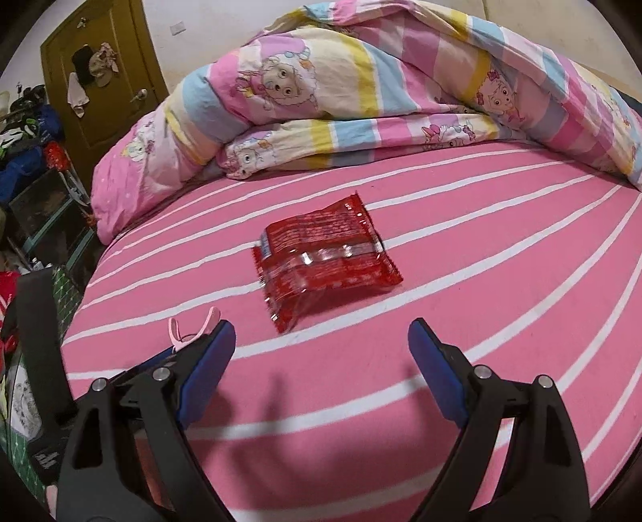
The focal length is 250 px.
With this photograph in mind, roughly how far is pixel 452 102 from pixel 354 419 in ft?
1.74

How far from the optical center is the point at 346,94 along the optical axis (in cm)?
33.1

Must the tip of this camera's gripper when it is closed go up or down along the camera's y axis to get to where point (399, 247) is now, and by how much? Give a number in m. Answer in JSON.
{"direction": "up", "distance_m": 0.047}

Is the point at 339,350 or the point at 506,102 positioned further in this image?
the point at 506,102

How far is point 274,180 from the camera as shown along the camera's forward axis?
39.4 centimetres

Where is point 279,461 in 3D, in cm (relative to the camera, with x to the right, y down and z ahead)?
(-2.6, 12.7, 11.4)

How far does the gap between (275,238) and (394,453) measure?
7.07 inches

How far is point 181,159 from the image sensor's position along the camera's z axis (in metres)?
0.40

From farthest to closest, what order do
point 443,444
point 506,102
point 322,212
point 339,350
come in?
point 506,102
point 322,212
point 339,350
point 443,444

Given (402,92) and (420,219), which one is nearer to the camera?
(420,219)

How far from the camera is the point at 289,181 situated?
37.8cm

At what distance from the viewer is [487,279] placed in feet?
0.59

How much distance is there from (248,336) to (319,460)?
0.11m

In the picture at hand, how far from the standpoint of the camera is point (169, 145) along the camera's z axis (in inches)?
14.90

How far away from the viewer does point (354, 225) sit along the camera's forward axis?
0.689ft

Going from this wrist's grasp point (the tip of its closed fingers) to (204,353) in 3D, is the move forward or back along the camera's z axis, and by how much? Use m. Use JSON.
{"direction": "back", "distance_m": 0.045}

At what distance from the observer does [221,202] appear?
1.243 feet

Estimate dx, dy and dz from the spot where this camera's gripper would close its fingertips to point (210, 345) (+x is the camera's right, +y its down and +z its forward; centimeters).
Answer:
(-4.7, -0.1, -4.0)

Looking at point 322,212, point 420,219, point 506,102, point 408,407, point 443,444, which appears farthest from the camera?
point 506,102

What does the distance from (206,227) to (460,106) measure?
0.52 meters

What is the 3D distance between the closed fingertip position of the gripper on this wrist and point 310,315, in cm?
6.6

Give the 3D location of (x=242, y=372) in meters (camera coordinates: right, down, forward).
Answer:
(-0.060, 0.087, 0.167)

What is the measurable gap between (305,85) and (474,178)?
0.950 ft

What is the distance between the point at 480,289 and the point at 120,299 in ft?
1.38

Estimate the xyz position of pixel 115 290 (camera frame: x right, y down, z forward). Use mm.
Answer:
(-312, 49, 274)

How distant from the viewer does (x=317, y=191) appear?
13.18 inches

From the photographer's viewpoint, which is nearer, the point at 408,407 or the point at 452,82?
the point at 408,407
